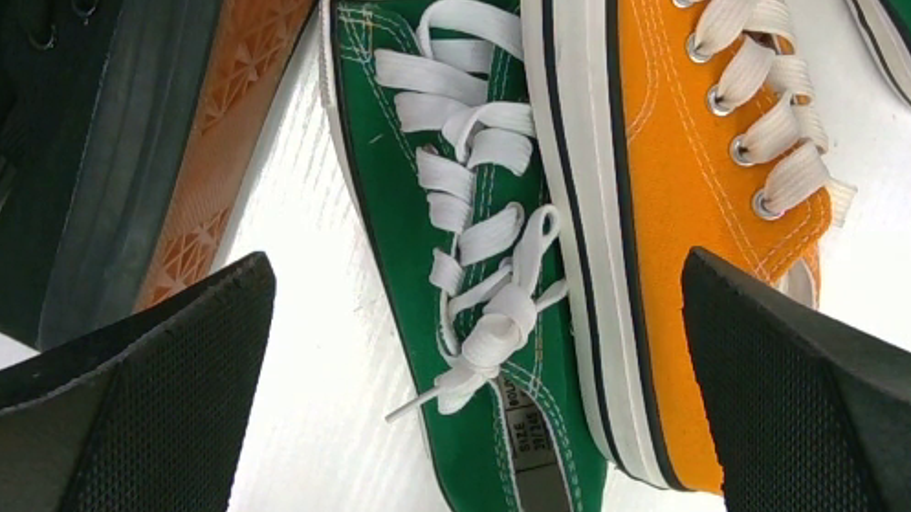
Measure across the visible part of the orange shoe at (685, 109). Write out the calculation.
True span ≈ 8.2 cm
Edge pixels: (539, 135), (810, 87)
Apparent span = √((810 − 539)² + (135 − 87)²) = 275 px
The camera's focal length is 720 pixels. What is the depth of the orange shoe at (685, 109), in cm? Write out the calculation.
Depth = focal length × true span ÷ apparent span = 720 × 8.2 ÷ 275 = 21.5 cm
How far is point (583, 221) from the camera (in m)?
0.220
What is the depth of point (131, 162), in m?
0.195
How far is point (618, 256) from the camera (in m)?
0.216
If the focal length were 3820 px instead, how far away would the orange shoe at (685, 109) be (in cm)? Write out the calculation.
Depth = focal length × true span ÷ apparent span = 3820 × 8.2 ÷ 275 = 113.9 cm
